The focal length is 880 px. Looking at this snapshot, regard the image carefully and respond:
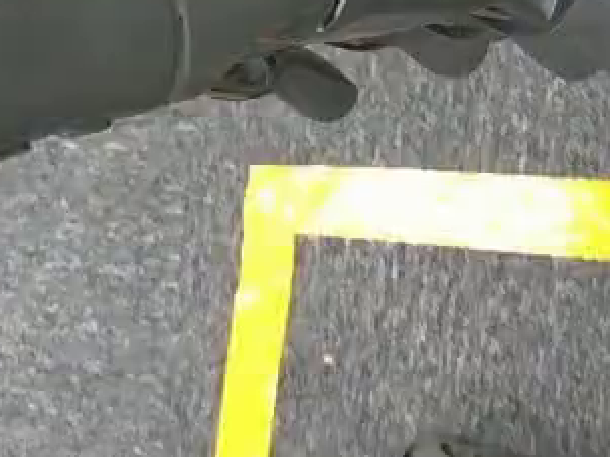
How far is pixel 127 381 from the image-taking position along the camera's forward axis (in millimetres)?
1028

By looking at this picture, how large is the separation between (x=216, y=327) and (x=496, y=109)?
38.5cm

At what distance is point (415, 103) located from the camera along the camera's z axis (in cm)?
87.4

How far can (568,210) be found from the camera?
0.76 meters

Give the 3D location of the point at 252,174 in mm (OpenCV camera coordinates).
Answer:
(-52, -57, 975)

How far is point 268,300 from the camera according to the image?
36.91 inches

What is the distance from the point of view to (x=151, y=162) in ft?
3.47

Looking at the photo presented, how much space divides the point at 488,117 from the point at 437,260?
0.14 metres

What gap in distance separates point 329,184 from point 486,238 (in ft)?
0.62

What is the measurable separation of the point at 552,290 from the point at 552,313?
0.79 inches

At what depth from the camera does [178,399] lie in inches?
38.89

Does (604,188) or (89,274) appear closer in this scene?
(604,188)

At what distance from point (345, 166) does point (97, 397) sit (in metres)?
0.41

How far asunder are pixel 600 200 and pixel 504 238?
0.10m

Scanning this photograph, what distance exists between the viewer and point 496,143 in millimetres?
816

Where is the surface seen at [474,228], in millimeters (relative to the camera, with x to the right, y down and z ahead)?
(160, 0, 816)

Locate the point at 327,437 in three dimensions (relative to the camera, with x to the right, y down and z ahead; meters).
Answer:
(0.023, 0.210, 0.871)

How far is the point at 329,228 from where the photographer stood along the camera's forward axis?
909mm

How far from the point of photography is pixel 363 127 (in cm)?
90.3
